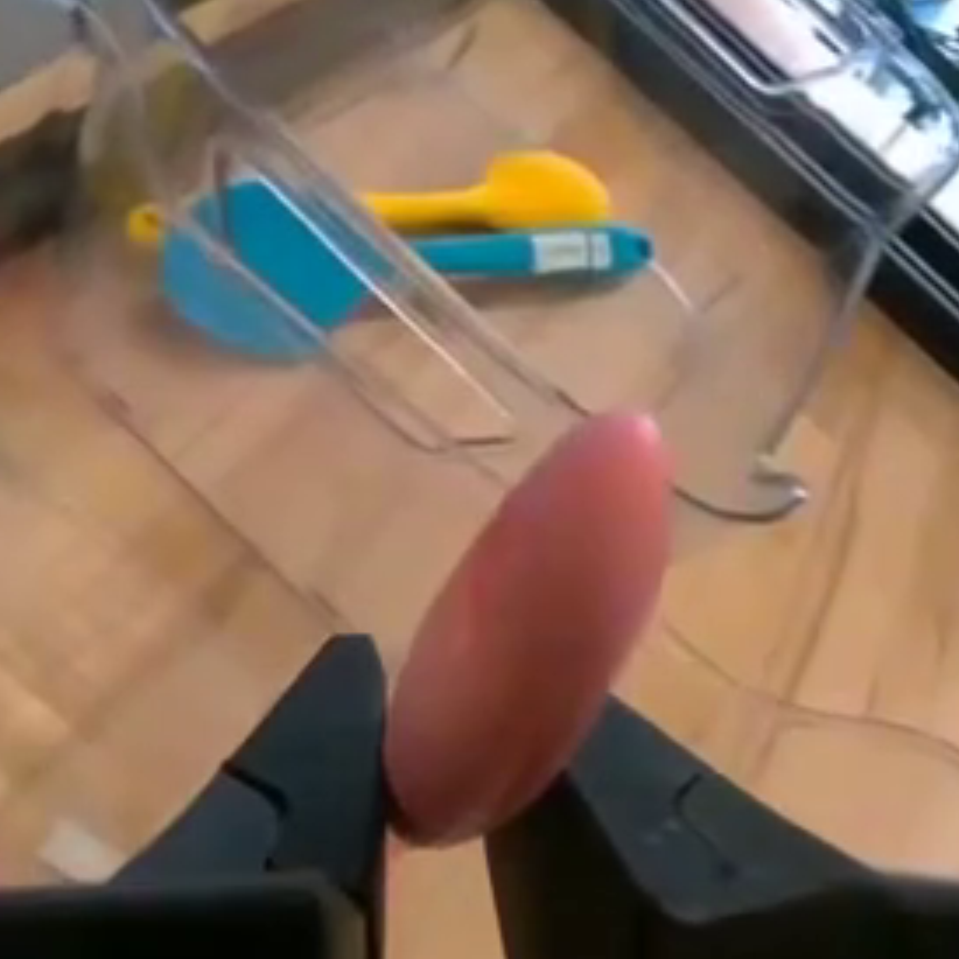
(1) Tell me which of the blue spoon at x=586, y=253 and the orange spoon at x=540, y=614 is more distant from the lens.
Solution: blue spoon
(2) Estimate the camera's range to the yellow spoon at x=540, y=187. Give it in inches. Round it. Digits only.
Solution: 15
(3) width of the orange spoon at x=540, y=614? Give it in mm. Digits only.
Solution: 13
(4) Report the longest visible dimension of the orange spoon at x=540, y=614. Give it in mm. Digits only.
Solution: 34
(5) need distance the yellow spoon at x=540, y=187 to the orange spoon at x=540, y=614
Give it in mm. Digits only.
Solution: 336
